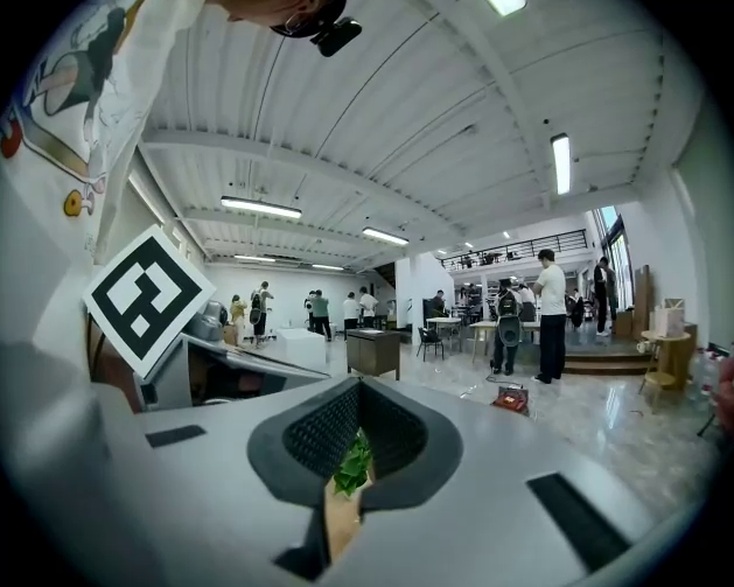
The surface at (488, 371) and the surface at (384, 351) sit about 1.80 metres from each other.
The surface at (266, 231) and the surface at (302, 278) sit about 2.18 metres from each other.
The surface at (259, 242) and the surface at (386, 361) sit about 4.44 metres from each other.
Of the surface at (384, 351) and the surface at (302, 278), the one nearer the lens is the surface at (384, 351).
